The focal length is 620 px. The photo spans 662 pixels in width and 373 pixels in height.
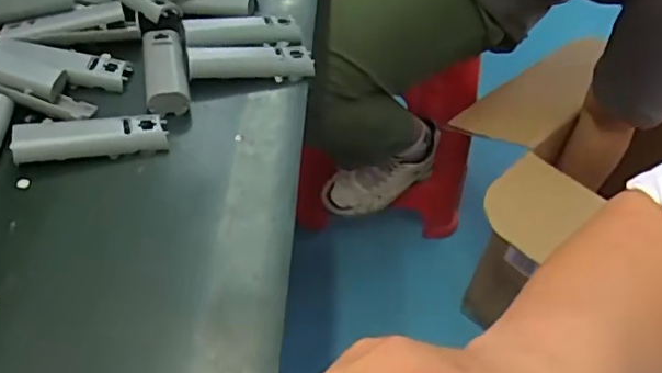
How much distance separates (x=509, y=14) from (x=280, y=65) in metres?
0.629

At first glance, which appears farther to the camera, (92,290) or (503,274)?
(503,274)

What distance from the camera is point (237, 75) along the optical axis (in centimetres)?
49.7

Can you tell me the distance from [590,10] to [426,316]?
2.721 ft

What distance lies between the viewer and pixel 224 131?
0.462 m

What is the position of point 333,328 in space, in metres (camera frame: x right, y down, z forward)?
(0.005, 0.344, 1.508)

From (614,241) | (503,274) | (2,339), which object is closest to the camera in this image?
(2,339)

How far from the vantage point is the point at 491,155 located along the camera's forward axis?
1348 mm

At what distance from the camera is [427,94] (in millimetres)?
1273

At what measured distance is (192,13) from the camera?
0.565m

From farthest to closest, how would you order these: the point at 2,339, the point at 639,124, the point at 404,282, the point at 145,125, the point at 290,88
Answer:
the point at 404,282 > the point at 639,124 > the point at 290,88 > the point at 145,125 > the point at 2,339

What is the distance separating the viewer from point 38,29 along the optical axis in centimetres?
50.3

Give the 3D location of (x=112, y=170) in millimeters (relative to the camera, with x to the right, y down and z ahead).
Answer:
(-153, -11, 419)

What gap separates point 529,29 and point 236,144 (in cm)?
74.9

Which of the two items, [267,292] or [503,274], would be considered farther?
[503,274]

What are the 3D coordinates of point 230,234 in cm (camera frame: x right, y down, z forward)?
(-6.5, 3.1, 39.3)

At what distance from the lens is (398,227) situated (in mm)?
1474

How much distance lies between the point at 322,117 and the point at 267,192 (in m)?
0.529

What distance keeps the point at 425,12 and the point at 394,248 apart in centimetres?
66.6

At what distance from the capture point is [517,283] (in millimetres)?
1133

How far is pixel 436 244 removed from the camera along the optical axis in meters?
1.504

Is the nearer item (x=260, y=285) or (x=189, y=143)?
(x=260, y=285)

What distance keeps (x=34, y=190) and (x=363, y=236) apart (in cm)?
112.3
